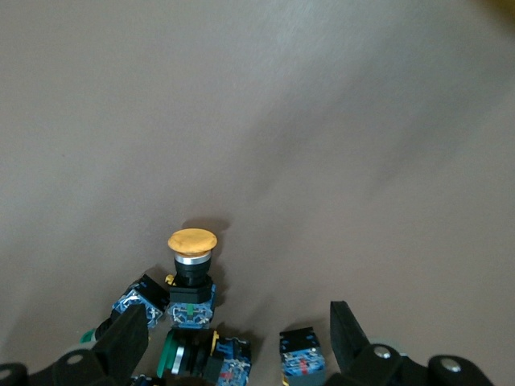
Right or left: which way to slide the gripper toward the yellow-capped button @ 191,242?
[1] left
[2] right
1

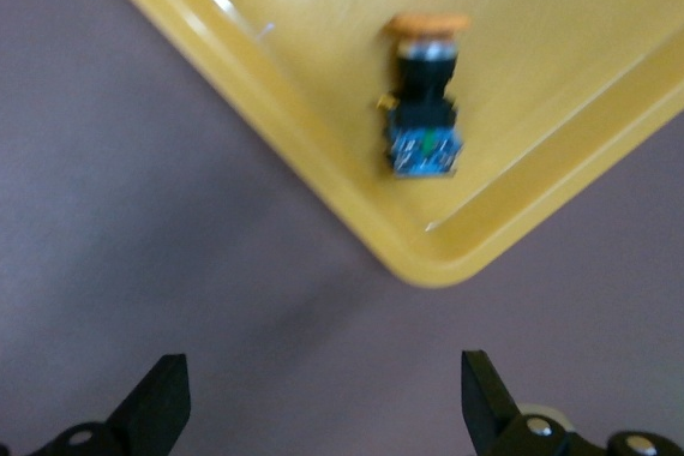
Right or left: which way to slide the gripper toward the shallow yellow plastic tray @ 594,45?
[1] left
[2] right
2

